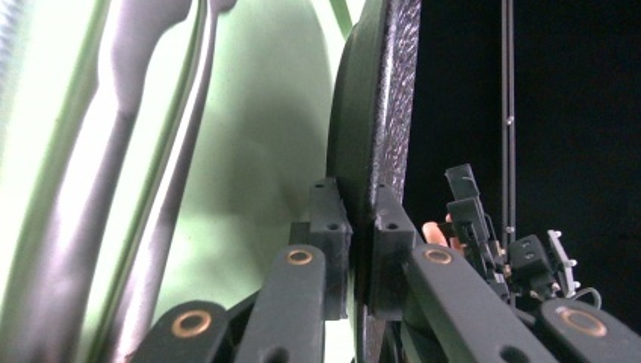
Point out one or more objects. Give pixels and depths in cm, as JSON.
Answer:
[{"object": "tray", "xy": [259, 152], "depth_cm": 13.6}, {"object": "fork handle", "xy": [114, 152], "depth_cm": 6.9}]

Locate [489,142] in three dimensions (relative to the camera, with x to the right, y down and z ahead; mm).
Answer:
(583, -135, 1132)

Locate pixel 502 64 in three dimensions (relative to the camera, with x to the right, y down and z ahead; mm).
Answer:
(635, -411, 1138)

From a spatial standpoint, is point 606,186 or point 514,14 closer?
point 606,186

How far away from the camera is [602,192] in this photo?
1.029 metres

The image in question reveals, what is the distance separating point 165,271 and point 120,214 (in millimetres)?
23

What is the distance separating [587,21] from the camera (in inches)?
42.58

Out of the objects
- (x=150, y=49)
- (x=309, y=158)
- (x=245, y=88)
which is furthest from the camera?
(x=309, y=158)

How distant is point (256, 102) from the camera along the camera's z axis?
5.20 inches

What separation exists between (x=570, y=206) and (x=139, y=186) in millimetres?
1295

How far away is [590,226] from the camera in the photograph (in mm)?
1033

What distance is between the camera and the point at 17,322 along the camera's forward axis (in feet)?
0.176

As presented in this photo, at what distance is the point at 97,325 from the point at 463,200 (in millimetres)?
270

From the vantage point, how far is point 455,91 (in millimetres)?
1177

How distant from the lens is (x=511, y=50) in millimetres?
1132

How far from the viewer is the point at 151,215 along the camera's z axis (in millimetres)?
78

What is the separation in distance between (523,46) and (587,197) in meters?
0.547

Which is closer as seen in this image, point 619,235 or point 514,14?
point 619,235
